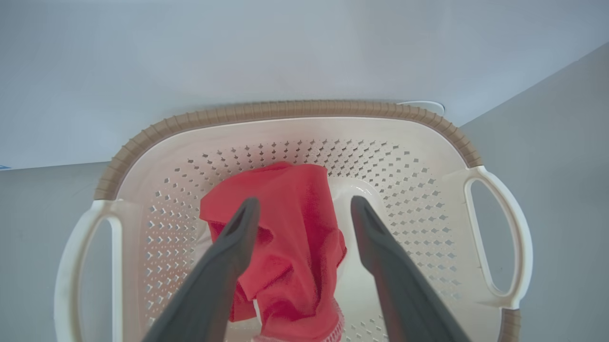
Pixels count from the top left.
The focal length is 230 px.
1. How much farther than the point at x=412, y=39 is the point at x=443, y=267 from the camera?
0.038 m
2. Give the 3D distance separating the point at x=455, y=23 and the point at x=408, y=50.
0.031 m
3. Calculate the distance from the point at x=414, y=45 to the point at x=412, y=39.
0.008 m
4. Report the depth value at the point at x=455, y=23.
0.146 m
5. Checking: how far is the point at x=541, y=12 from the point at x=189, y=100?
0.263 m
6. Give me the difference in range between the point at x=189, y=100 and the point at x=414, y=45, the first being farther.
0.024 m
